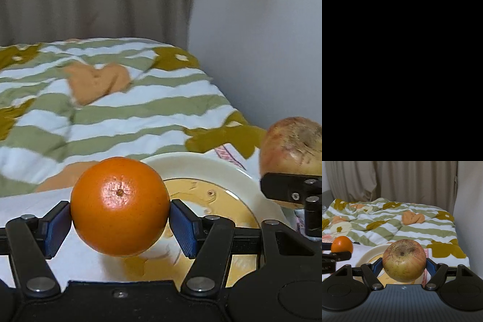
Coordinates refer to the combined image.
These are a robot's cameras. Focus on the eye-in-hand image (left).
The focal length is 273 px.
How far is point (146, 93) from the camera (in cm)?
80.7
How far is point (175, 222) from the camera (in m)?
0.13
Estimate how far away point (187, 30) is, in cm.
123.3
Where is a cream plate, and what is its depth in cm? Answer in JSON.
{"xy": [208, 168], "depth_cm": 31.4}
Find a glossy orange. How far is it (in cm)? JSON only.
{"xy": [120, 206], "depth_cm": 12.6}
